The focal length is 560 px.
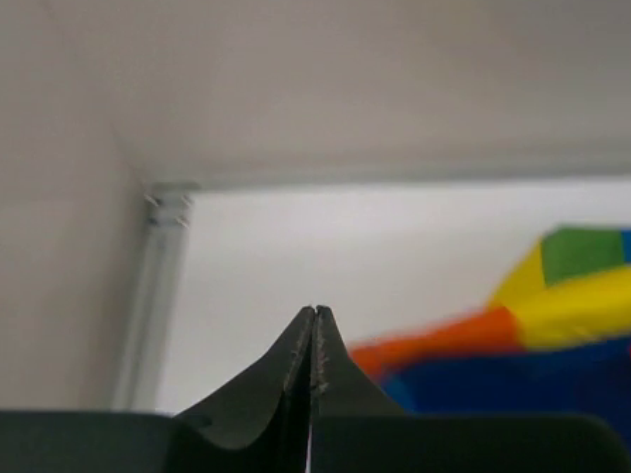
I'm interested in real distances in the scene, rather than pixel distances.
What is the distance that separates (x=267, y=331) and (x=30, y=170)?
0.260 meters

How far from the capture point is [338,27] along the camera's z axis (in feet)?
1.620

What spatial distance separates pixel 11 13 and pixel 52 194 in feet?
0.465

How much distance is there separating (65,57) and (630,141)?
0.583m

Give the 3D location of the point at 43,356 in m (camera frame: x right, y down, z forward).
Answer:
(-0.221, 0.098, 0.455)

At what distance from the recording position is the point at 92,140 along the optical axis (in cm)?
55.1

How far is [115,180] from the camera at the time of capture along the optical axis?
23.64 inches

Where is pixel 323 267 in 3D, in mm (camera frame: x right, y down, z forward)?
(11, 34, 609)

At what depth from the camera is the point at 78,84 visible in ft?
1.730

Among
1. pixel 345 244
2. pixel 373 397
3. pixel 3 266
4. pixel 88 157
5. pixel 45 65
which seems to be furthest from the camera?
pixel 345 244

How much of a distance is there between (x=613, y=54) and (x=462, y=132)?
0.519ft

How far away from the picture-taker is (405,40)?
50.1cm

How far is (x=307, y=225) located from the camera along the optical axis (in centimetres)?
64.8

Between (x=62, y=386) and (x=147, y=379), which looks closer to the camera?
(x=62, y=386)

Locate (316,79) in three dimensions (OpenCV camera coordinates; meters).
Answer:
(0.003, -0.151, 0.542)

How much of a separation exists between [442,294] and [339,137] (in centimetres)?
20.0

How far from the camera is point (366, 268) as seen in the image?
60.3 cm

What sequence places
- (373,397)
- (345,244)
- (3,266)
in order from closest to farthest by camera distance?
(373,397) → (3,266) → (345,244)

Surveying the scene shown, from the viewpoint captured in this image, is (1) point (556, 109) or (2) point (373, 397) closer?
(2) point (373, 397)

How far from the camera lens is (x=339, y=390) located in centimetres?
8.9

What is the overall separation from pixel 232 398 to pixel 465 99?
1.723ft

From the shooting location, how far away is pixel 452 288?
0.577 meters
